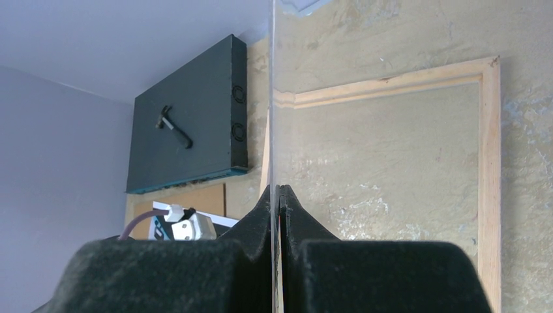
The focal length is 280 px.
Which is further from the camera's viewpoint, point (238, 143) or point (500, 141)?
point (238, 143)

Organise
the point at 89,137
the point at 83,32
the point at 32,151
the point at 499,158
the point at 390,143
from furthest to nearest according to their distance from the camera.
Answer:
the point at 89,137
the point at 32,151
the point at 83,32
the point at 390,143
the point at 499,158

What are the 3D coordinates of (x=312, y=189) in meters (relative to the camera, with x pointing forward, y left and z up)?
(0.450, -0.049, -0.045)

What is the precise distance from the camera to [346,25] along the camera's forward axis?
45.6cm

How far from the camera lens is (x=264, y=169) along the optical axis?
521 millimetres

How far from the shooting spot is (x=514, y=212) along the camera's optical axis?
0.288m

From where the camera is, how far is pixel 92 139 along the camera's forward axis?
869 mm

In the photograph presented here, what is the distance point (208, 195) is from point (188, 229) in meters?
0.272

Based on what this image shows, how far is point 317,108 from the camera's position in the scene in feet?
1.535

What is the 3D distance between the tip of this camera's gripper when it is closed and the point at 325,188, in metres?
0.295

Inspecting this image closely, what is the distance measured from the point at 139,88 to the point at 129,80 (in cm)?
4.7

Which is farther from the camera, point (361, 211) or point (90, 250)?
point (361, 211)

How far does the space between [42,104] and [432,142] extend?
972 millimetres

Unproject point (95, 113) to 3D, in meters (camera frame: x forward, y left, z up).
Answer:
(0.884, 0.587, 0.150)

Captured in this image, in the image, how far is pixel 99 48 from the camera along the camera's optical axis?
25.84 inches

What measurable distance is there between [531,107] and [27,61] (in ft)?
3.340

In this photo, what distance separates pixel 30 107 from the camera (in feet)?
2.510

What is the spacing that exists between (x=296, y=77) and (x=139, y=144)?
1.653ft

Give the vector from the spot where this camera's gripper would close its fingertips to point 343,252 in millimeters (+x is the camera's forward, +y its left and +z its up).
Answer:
(-116, -9, 4)

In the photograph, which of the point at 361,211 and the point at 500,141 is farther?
the point at 361,211

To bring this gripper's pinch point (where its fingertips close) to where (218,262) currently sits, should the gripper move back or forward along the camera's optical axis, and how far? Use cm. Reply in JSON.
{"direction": "back", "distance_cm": 11.7}

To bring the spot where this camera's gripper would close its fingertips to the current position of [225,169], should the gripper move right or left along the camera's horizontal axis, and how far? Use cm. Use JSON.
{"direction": "left", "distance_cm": 10.1}

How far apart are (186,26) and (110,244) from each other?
2.120ft

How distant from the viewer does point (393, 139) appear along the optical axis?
381 millimetres

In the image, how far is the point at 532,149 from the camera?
28.8 centimetres

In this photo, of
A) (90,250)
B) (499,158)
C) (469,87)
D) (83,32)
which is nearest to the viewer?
(90,250)

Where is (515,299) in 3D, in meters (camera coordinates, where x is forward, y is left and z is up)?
(0.277, -0.232, -0.137)
